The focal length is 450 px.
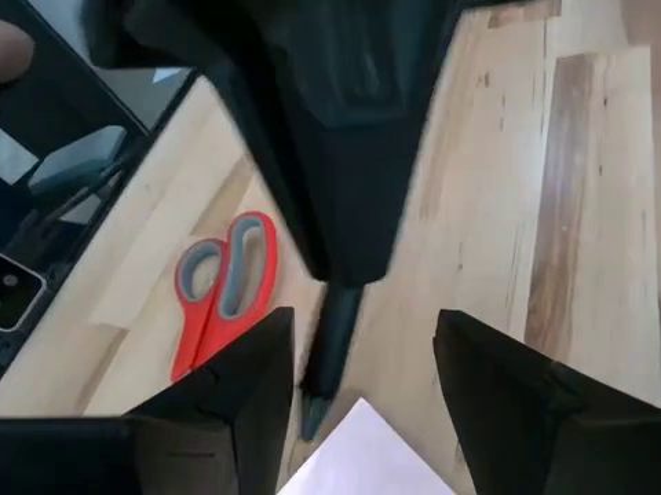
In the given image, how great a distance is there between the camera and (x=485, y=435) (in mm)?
79

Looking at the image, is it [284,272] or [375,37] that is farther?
[284,272]

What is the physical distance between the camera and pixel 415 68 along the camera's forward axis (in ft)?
0.278

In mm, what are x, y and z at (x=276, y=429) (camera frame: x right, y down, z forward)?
(-10, 34, 83)

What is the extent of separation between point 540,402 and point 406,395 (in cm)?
12.6

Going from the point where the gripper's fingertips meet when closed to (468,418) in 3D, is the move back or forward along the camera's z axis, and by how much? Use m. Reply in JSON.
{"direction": "back", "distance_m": 0.023}

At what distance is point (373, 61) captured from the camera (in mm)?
81

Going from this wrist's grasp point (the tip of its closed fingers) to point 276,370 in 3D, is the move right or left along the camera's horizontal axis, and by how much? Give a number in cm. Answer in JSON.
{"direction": "left", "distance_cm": 2.0}

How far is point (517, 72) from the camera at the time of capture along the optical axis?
260 mm

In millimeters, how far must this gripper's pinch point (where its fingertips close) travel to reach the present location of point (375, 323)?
99

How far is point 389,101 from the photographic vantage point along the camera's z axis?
0.085 meters

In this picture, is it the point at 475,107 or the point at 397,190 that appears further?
the point at 475,107

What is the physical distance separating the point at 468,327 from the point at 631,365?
0.104 meters

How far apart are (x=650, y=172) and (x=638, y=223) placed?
0.090 ft

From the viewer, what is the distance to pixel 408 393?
0.182m

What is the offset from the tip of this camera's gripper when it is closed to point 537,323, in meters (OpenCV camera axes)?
(0.072, 0.012, 0.067)

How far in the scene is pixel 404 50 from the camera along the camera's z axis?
0.083 m

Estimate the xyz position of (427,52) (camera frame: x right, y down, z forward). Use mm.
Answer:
(18, -37, 85)

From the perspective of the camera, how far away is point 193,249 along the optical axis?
0.277m

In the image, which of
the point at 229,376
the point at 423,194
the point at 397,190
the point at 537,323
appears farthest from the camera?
the point at 423,194

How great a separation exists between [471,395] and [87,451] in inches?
2.70

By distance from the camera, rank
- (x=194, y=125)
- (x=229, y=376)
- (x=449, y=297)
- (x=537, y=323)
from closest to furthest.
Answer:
(x=229, y=376) → (x=537, y=323) → (x=449, y=297) → (x=194, y=125)

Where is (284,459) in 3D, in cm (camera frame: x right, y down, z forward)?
(-1.9, 9.0, 18.8)

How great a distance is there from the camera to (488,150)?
237mm

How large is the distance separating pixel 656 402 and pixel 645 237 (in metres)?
0.066

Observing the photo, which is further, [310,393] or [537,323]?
[537,323]

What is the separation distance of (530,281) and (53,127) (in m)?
2.232
